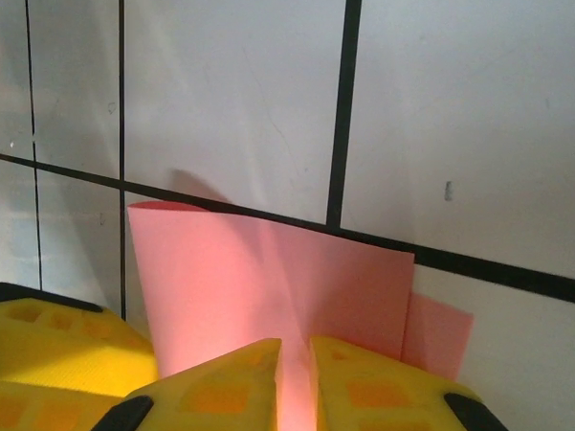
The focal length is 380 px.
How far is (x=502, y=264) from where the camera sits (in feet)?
0.218

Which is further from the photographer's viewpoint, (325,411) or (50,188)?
(50,188)

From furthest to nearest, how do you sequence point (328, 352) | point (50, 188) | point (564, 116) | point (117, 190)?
point (50, 188), point (117, 190), point (328, 352), point (564, 116)

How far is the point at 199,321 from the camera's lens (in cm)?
12.0

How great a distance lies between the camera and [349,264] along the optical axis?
86 mm

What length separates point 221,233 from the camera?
110 mm

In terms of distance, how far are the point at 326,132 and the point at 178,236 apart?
6.0 cm

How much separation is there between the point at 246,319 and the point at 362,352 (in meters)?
0.040

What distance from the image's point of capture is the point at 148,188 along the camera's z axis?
0.138 metres

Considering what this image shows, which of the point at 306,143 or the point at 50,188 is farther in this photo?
the point at 50,188

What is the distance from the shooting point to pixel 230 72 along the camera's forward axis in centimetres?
10.6

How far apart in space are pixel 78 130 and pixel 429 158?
0.160 metres

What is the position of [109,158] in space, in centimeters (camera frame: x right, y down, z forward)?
(-7.3, -2.3, 15.5)

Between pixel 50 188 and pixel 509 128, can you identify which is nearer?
pixel 509 128

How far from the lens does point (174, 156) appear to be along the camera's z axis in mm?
126

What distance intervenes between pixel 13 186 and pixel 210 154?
0.199 meters

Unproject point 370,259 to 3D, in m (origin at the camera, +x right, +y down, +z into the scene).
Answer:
(0.018, 0.010, 0.083)

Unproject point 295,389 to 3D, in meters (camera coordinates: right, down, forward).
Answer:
(0.002, 0.046, 0.099)

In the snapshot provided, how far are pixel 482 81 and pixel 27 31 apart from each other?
233mm

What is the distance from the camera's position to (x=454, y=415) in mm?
57

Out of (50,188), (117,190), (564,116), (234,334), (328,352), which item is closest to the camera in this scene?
(564,116)

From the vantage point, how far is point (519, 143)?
63mm

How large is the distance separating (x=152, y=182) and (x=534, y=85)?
11.7cm
